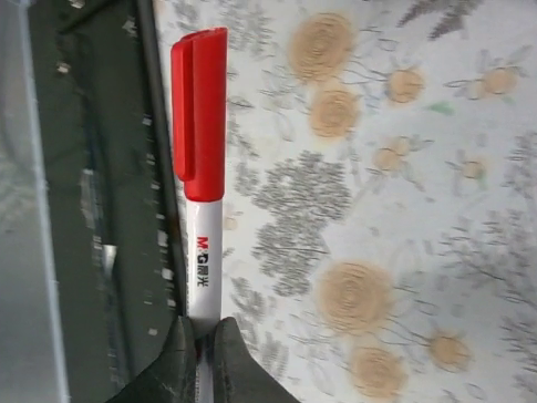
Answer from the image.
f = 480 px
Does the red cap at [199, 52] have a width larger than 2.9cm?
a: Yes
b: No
b
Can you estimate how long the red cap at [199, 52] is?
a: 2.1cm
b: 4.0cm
b
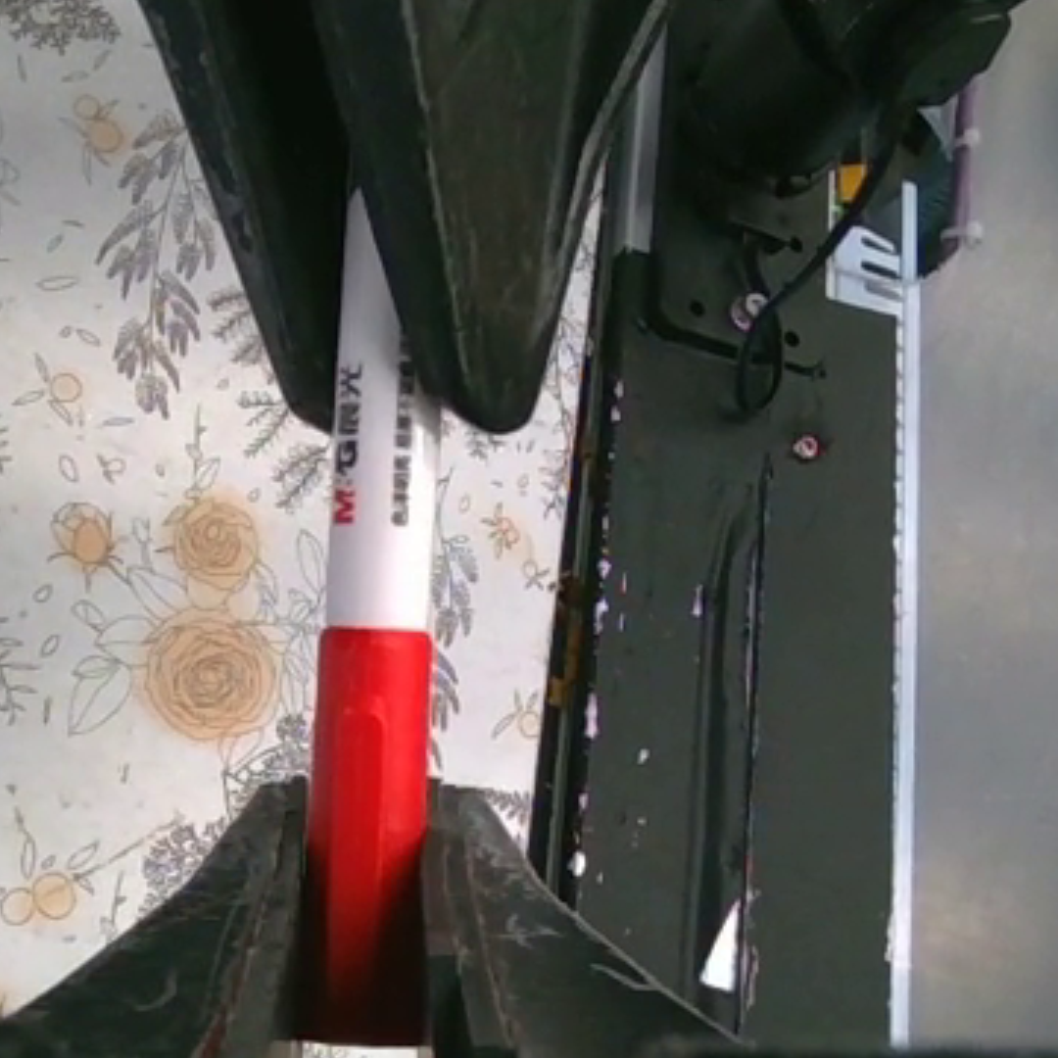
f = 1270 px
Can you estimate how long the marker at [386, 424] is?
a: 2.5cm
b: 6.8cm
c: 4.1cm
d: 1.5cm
b
